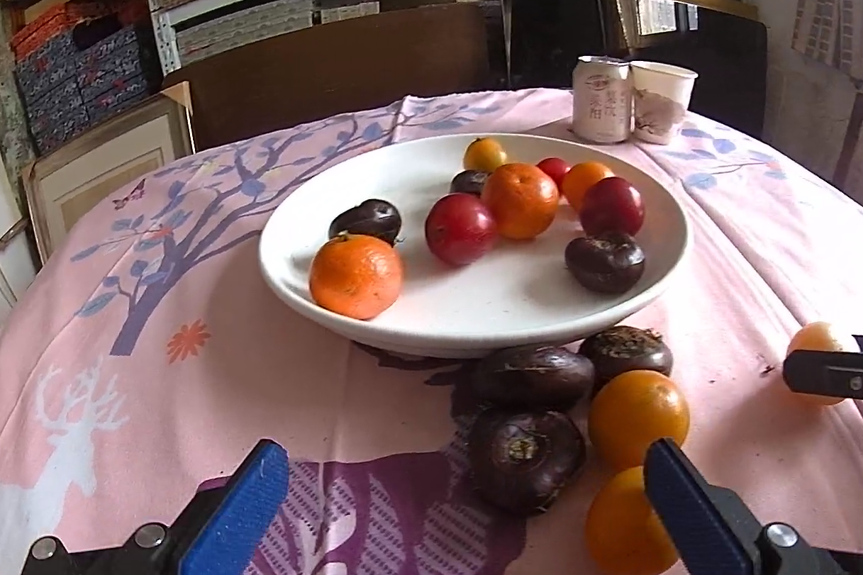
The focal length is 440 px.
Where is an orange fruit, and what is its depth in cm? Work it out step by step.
Pixel: (354, 271)
Edge pixels: (311, 264), (400, 286)
Size in pixels = sqrt((400 - 311)^2 + (286 - 264)^2) = 92 px
Actual size ≈ 4.3 cm
Distance = focal length * actual size / size in pixels = 440 * 4.3 / 92 = 20.6 cm
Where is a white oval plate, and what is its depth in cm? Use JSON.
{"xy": [515, 296], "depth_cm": 22.2}
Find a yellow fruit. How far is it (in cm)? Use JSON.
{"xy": [626, 537], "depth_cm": 10.7}
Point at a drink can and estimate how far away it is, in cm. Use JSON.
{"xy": [603, 88], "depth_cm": 37.7}
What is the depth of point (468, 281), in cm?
23.5
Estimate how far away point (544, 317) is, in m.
0.207
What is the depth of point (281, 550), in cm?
13.6
